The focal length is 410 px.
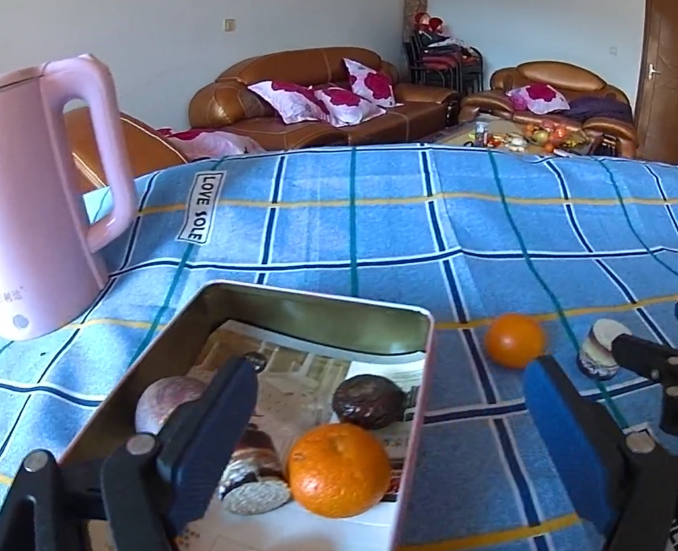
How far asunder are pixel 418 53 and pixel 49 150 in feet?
13.112

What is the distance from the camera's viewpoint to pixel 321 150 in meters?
0.437

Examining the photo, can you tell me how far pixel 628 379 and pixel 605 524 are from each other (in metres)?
0.210

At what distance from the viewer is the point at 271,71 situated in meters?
2.426

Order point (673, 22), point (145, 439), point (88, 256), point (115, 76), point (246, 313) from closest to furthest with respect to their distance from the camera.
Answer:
point (145, 439)
point (246, 313)
point (88, 256)
point (115, 76)
point (673, 22)

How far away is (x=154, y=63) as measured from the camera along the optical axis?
199.1cm

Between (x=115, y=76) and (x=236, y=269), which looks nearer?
(x=236, y=269)

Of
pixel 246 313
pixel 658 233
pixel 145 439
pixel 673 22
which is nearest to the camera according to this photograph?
pixel 145 439

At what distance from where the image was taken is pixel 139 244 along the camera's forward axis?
383 mm

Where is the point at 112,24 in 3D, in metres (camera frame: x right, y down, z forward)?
(-1.315, -1.343, 1.667)

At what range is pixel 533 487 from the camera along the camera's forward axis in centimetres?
16.5

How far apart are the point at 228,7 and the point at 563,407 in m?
2.929

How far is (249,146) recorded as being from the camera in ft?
5.086

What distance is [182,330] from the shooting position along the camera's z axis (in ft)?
0.771

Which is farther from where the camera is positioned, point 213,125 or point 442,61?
point 442,61

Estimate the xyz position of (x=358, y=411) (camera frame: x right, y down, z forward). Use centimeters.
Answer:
(0.8, 6.8, 19.3)

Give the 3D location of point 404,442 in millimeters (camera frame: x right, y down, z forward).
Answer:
(31, 85, 191)

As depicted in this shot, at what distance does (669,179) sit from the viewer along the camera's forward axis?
1.258 ft

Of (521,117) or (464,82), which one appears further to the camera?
(464,82)

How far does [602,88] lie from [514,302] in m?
3.754

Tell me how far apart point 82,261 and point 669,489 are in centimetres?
39.7

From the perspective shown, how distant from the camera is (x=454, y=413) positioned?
8.45 inches

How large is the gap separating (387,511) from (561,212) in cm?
34.8
